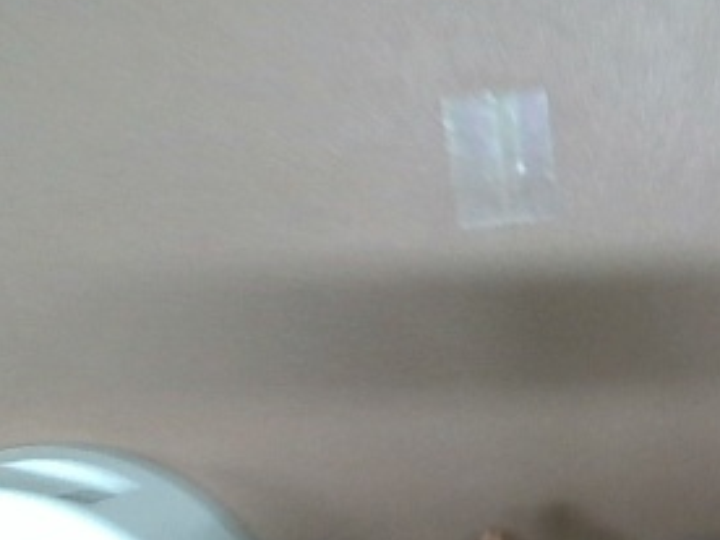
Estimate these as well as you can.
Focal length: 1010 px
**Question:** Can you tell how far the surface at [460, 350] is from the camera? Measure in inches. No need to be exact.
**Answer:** Its depth is about 9 in.

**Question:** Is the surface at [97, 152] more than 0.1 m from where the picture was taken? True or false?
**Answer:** True

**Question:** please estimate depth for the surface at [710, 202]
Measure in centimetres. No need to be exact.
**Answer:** Depth: 22 cm.

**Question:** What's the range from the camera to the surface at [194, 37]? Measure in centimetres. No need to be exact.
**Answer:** I'd estimate 25 cm.

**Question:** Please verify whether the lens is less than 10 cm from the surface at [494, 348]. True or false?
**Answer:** False

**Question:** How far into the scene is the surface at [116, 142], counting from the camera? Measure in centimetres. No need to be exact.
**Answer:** About 26 cm from the camera.

